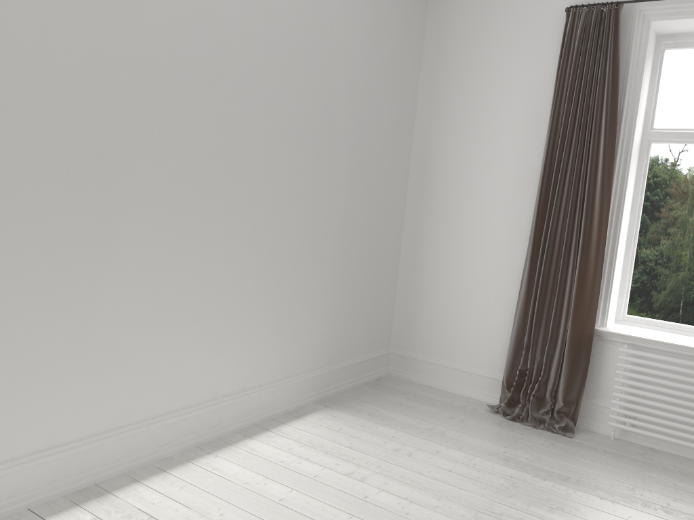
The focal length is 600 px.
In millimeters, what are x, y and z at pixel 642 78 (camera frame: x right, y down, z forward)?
(1843, -1130, 3745)

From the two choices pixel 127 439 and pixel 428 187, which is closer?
pixel 127 439

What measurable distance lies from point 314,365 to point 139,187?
1777 mm

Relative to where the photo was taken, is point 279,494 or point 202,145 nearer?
point 279,494

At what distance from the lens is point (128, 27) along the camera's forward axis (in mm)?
2451

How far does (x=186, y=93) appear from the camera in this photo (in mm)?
2743

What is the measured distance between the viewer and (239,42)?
2.97 m

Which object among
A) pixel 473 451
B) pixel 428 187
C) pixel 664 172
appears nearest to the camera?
pixel 473 451

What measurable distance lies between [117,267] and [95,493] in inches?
37.5

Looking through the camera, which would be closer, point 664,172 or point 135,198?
point 135,198

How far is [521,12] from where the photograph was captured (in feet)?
13.5

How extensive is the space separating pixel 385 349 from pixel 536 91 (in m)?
2.17

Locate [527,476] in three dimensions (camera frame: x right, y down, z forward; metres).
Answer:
(0.94, 1.12, 3.12)

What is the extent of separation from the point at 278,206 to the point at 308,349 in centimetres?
97

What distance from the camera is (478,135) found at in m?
4.30

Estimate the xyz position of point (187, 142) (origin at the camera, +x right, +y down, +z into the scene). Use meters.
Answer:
(-0.74, -0.54, 2.78)

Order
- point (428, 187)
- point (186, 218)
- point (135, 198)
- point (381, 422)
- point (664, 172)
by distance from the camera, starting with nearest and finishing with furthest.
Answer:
1. point (135, 198)
2. point (186, 218)
3. point (381, 422)
4. point (664, 172)
5. point (428, 187)

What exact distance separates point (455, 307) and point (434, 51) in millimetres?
1915

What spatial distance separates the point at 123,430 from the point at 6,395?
1.93 feet

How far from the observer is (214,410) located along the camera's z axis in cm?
317

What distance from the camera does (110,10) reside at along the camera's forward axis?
237cm

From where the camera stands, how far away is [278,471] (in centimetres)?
288

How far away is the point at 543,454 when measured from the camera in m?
3.43
